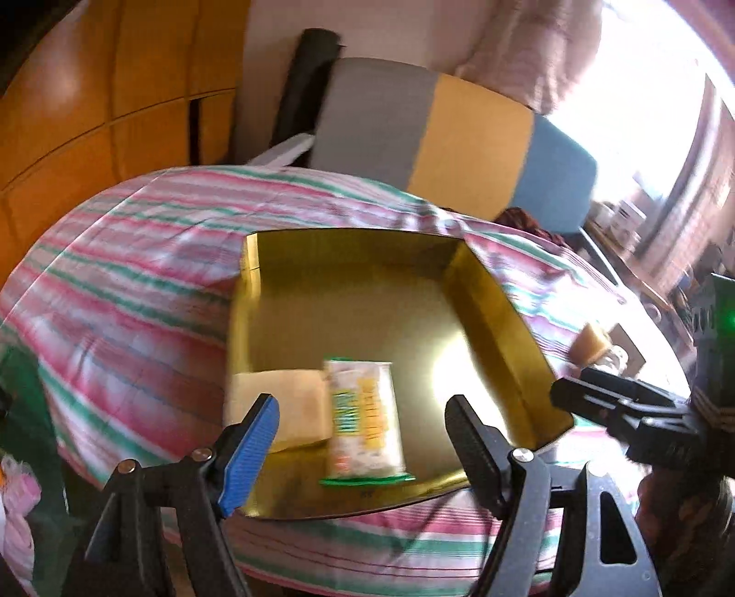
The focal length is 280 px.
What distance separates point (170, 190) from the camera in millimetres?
427

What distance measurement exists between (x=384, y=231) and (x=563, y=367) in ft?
0.989

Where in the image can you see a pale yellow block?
[284,402]

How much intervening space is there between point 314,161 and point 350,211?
64.2cm

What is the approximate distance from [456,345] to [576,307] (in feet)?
1.133

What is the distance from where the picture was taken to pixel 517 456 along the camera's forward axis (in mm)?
70

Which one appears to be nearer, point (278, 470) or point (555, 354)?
point (278, 470)

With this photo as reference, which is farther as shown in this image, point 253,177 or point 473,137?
point 473,137

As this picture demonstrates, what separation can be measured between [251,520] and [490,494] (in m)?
0.170

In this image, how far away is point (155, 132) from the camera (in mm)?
590

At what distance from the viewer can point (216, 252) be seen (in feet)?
1.078

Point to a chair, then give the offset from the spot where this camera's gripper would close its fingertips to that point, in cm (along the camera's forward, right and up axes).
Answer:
(464,152), offset (68.6, 36.3, 62.7)

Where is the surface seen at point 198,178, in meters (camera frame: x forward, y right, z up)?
(0.459, -0.335, 0.293)

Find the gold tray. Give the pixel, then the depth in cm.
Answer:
[486,312], 32.3 cm

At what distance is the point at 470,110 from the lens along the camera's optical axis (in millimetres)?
730

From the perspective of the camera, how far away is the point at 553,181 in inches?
31.79

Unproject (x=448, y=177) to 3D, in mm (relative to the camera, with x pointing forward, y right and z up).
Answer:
(879, 311, 511)

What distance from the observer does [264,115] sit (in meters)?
1.006

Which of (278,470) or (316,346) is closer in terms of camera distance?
(278,470)

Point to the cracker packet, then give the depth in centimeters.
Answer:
[364, 418], 19.4 centimeters

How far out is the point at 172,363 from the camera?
0.218 m
